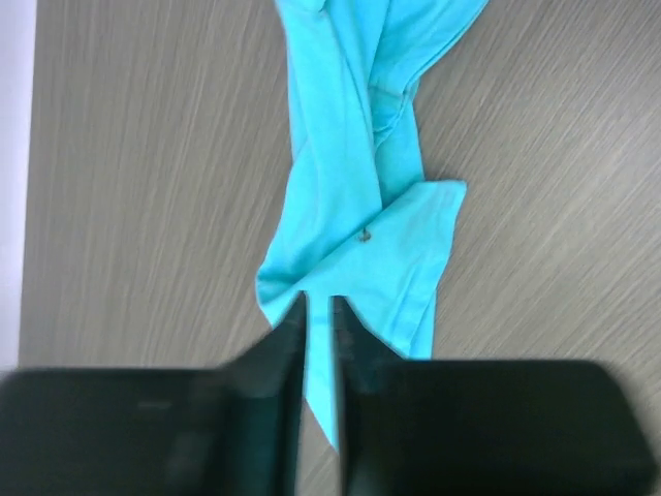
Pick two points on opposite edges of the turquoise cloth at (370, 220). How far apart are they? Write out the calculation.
Actual size ≈ 12.9 cm
Endpoints: (282, 214), (454, 226)
Apparent size = √((454 − 282)² + (226 − 214)²) = 172 px
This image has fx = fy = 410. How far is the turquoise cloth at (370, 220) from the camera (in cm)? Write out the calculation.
Distance = focal length × actual size / apparent size = 410 × 12.9 / 172 = 30.8 cm
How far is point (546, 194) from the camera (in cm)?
25.9
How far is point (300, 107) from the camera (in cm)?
28.6
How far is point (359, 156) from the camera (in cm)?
27.5
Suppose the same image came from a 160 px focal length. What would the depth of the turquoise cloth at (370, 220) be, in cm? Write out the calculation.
Distance = focal length × actual size / apparent size = 160 × 12.9 / 172 = 12.0 cm
